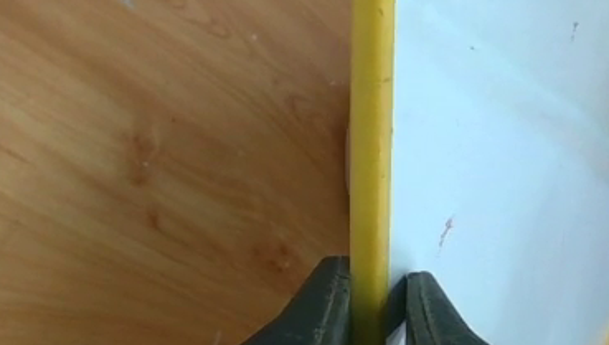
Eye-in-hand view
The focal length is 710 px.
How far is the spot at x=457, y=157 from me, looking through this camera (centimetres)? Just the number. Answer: 15.2
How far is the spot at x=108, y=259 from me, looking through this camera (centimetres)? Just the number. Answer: 31.0
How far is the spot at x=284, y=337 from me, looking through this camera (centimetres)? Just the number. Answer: 10.0
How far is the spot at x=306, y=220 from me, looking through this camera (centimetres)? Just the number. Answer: 40.2
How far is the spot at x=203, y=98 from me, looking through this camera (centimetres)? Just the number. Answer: 38.0
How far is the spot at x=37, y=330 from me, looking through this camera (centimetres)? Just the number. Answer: 28.0
